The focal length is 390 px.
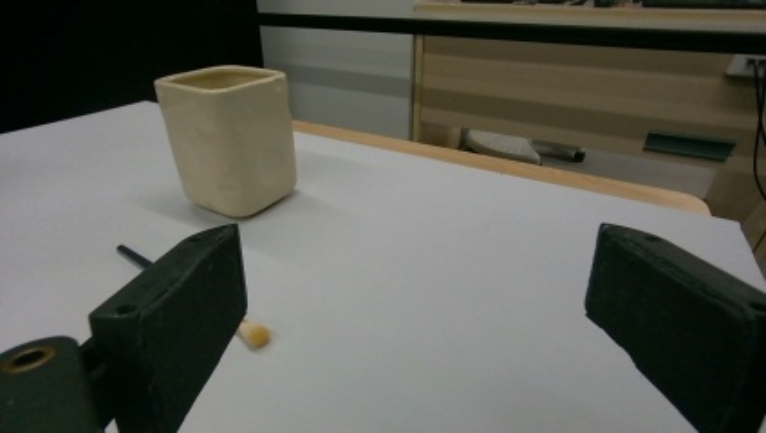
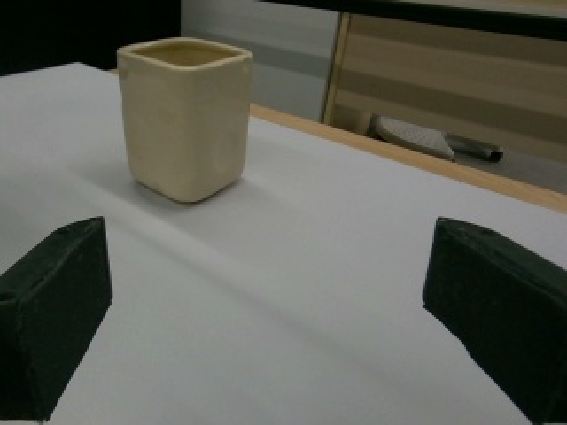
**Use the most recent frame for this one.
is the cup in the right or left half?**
left

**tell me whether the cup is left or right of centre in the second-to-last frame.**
left

